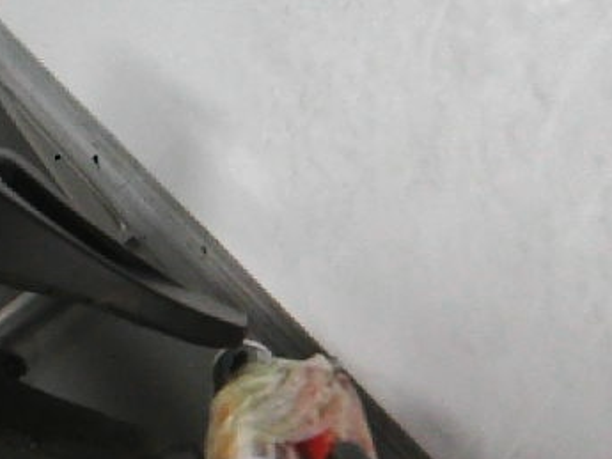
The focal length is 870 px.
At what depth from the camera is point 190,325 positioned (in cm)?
16.6

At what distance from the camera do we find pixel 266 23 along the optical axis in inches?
9.82

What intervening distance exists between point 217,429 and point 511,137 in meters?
0.109

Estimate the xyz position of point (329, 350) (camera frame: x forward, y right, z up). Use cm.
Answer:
(24.6, 0.7, -3.4)

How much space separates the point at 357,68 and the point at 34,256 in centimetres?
10.5

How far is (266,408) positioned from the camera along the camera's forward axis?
0.431 ft

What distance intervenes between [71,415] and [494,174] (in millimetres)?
110

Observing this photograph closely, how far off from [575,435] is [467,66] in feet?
0.290

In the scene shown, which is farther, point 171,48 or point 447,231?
point 171,48

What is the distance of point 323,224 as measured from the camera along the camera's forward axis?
242 millimetres

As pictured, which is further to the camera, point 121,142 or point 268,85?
point 121,142

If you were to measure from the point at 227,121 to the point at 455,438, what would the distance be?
0.114m

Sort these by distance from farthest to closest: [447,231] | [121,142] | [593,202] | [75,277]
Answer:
1. [121,142]
2. [447,231]
3. [593,202]
4. [75,277]

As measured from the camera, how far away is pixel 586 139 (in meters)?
0.193

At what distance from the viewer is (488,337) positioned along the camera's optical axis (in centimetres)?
21.2

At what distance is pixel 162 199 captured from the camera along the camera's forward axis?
0.288 meters

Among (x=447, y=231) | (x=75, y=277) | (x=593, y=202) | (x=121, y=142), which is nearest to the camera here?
(x=75, y=277)

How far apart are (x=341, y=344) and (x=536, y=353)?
0.058 metres

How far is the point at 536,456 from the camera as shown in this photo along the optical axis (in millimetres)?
206

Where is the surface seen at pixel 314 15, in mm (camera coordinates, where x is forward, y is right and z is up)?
(238, 2, 57)

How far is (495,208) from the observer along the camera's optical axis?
0.682ft

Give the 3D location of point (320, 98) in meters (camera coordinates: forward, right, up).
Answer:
(0.239, 0.004, 0.036)

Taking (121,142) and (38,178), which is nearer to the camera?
(38,178)
